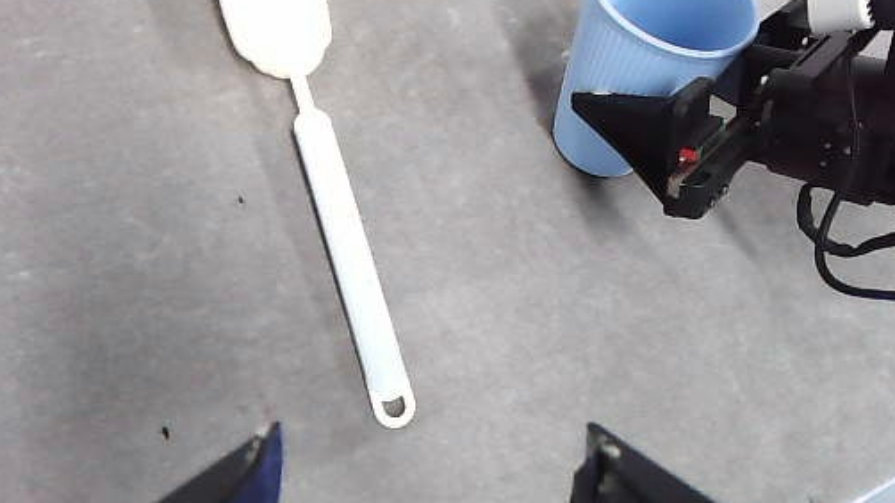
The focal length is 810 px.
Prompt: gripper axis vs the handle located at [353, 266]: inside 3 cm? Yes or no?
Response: No

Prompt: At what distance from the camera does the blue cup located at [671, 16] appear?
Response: 42.0 cm

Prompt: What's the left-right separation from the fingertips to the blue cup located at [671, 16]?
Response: 12.3 cm to the right

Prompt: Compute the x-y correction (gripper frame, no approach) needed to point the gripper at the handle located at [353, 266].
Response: 3.8 cm to the left, 5.5 cm down

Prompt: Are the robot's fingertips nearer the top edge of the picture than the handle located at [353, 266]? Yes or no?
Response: No

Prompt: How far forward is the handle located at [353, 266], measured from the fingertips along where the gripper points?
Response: 25.8 cm

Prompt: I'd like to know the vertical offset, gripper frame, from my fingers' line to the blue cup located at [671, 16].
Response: 5.7 cm up

